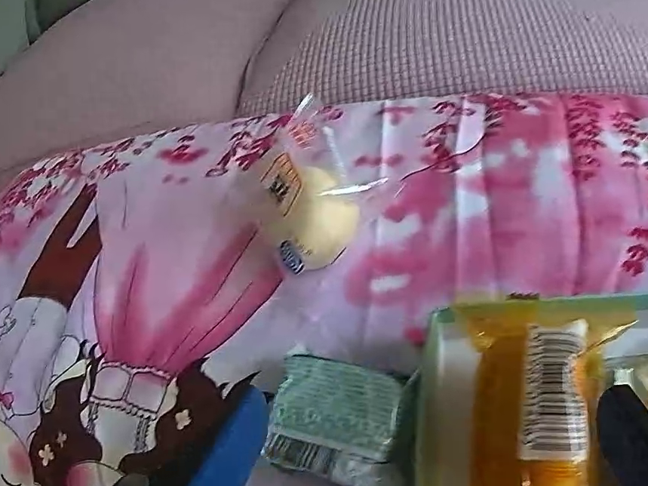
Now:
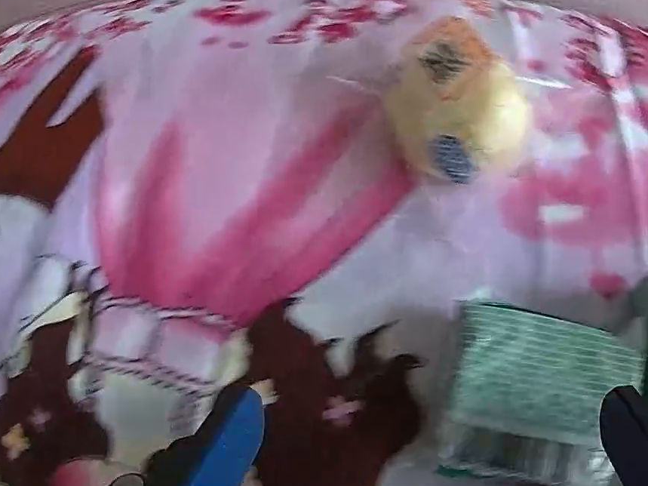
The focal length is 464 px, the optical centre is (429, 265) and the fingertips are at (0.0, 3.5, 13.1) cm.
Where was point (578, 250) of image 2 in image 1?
[396, 310]
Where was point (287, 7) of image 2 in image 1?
[220, 143]
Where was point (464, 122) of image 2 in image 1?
[292, 231]
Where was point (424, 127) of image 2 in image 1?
[275, 236]
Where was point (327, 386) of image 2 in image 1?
[218, 414]
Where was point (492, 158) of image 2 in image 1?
[311, 253]
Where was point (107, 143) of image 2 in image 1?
[102, 258]
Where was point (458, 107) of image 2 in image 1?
[289, 221]
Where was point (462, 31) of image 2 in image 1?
[286, 164]
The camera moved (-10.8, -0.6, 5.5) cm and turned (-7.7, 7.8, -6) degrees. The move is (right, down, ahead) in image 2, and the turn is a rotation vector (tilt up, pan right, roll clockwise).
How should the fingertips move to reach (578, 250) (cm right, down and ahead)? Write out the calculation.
Match in image 1: (396, 310)
Lens distortion: small
With the camera's turn undone = (396, 310) rotated by (7.7, -7.8, 6) degrees = (330, 241)
Shift in x = 330 - 578 = -248 px
Pixels from centre = 330 - 429 = -99 px
Depth = (focal length × move right - pixels from centre × move ahead) / shift = (464 × (-10.8) - (-99) × 5.5) / (-248) = (-5011.2 - (-544.5)) / (-248) = -4466.7 / (-248) = 18.0 cm
Right of the camera ≈ 6.0 cm
Down from the camera ≈ -0.6 cm
From the fingertips = (right, down, depth) - fingertips = (6.0, -0.6, 18.0) - (0.0, 3.5, 13.1) = (6.0, -4.1, 4.9) cm
Would the fingertips close on that exact spot? no
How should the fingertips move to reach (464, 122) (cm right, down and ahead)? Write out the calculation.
Match in image 1: (292, 231)
Lens distortion: small
With the camera's turn undone = (292, 231) rotated by (7.7, -7.8, 6) degrees = (224, 145)
Shift in x = 224 - 464 = -240 px
Pixels from centre = 224 - 429 = -205 px
Depth = (focal length × move right - pixels from centre × move ahead) / shift = (464 × (-10.8) - (-205) × 5.5) / (-240) = (-5011.2 - (-1127.5)) / (-240) = -3883.7 / (-240) = 16.2 cm
Right of the camera ≈ 1.3 cm
Down from the camera ≈ -5.2 cm
From the fingertips = (right, down, depth) - fingertips = (1.3, -5.2, 16.2) - (0.0, 3.5, 13.1) = (1.3, -8.7, 3.1) cm
Would the fingertips close on that exact spot? no
